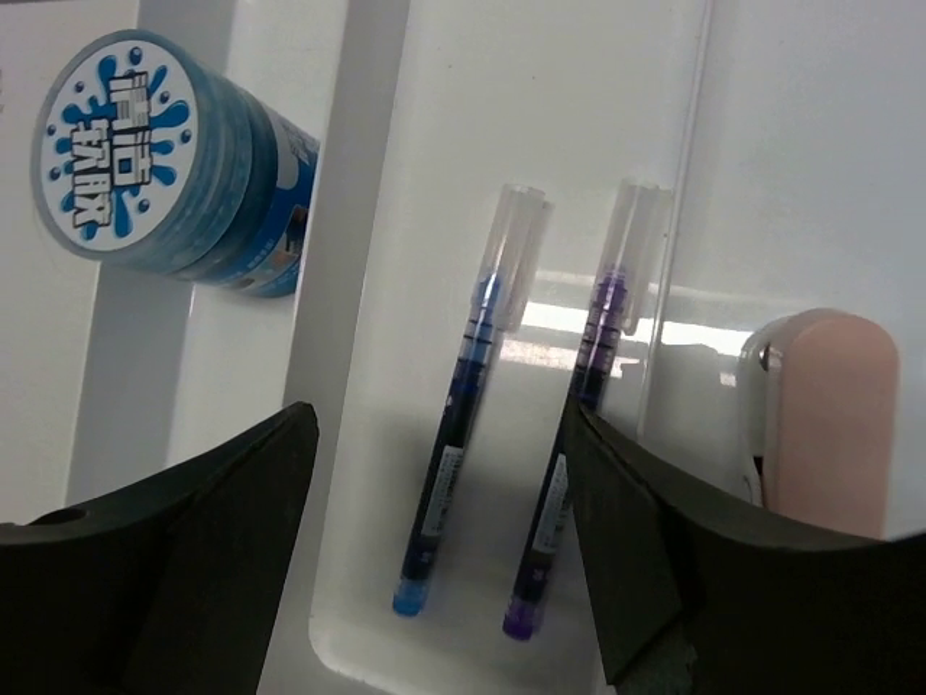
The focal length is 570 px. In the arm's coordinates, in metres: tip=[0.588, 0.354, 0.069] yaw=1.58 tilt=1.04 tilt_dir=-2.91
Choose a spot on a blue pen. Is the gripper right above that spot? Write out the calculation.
Blue pen: at (510, 261)
Going straight down, the gripper lands at: (483, 419)
Error right in the image ≈ 0.009 m
Error up in the image ≈ 0.051 m
Image right, in the arm's axes = (cos(yaw), sin(yaw)) = (cos(1.58), sin(1.58)) = (-0.009, 1.000)
Image up, in the arm's axes = (-sin(yaw), cos(yaw)) = (-1.000, -0.009)
Move = error right × image right + error up × image up = 0.009 × (-0.009, 1.000) + 0.051 × (-1.000, -0.009) = (-0.051, 0.009) m
Target = tip + move = (0.588, 0.354) + (-0.051, 0.009) = (0.537, 0.363) m
Distance to move = √((-0.051)² + 0.009²) = 0.052 m
Lined up (within 0.02 m)? 0.052 ≥ 0.02, so no
